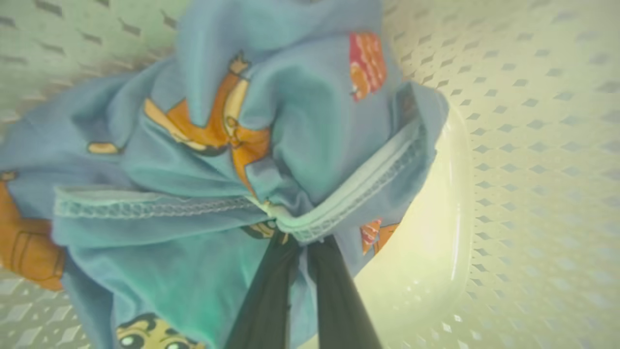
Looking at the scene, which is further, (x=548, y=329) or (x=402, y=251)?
(x=402, y=251)

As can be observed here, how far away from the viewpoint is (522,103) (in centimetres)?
13.9

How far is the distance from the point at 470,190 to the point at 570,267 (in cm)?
8.0

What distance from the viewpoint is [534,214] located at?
15.3 centimetres

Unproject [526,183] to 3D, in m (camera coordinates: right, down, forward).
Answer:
(0.147, 0.010, 0.156)

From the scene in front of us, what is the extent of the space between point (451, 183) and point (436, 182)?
13mm

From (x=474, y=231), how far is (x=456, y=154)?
0.068 metres

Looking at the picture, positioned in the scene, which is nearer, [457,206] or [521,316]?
[521,316]

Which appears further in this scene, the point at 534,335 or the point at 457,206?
the point at 457,206

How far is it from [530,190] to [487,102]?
67mm

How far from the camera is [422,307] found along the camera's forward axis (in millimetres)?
209

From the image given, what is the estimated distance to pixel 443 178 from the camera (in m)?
0.215

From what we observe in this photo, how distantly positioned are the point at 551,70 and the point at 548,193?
0.254 ft

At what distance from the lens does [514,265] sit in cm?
16.8

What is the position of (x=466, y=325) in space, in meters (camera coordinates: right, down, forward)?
(0.125, 0.126, 0.183)

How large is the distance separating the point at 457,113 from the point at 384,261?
145 millimetres

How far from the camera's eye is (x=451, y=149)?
20.3 centimetres

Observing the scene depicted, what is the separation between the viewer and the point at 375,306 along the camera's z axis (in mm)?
216

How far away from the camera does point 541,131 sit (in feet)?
0.451

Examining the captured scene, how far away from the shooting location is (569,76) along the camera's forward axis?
113mm

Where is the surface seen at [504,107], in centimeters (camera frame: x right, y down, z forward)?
(12.6, -4.0, 14.9)
